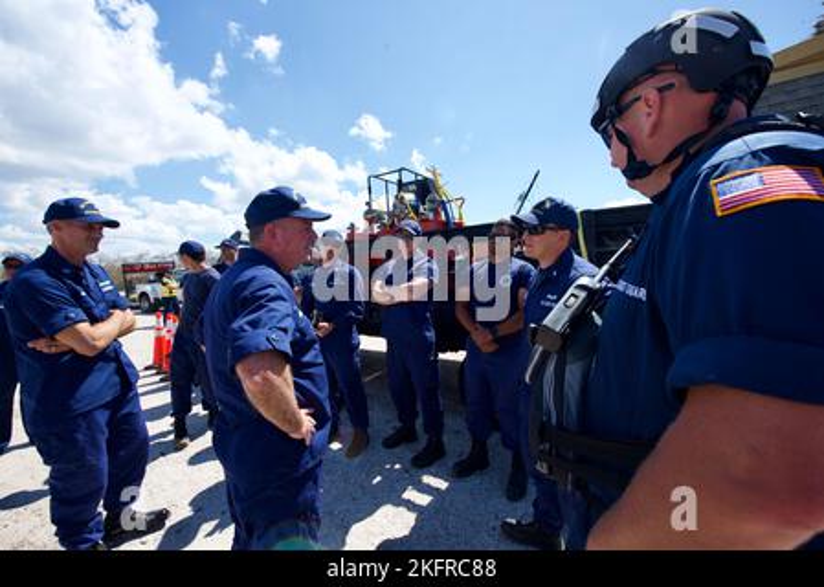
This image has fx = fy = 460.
**Question:** Could you tell me how long the black tactical helmet at (694,57) is in the real world? Measure in m.
**Answer:** 0.28 m.

**Question:** Compute the real length of the black boot at (133,527). Measure in m.
**Answer:** Probably 0.30 m.

**Question:** Does the width of the black boot at (133,527) exceed 0.05 m? Answer yes or no.
**Answer:** Yes.

**Question:** Tell me the distance from the viewpoint to the black tactical helmet at (694,57). Measure in m.
**Answer:** I'd say 0.77 m.

**Question:** Camera-to-blue baseball cap at (279,208) range? Measure in m.
**Answer:** 1.47 m, roughly.

